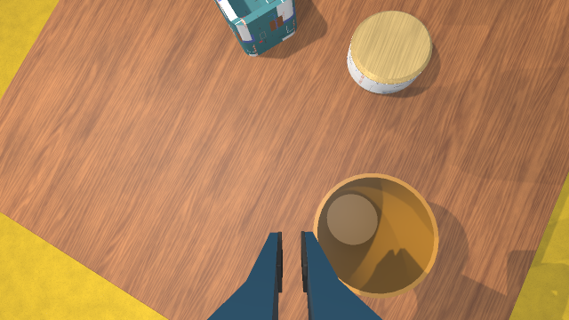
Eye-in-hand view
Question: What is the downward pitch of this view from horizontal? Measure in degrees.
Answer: About 80 degrees.

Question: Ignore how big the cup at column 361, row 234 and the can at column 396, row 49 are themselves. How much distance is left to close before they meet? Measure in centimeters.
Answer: About 11.2 cm.

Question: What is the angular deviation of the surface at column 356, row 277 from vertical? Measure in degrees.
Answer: About 8 degrees.

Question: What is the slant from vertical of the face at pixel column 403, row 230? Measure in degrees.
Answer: About 7 degrees.

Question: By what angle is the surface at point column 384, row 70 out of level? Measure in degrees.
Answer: About 0 degrees.

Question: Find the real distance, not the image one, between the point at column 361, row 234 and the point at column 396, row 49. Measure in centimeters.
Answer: About 20.1 cm.

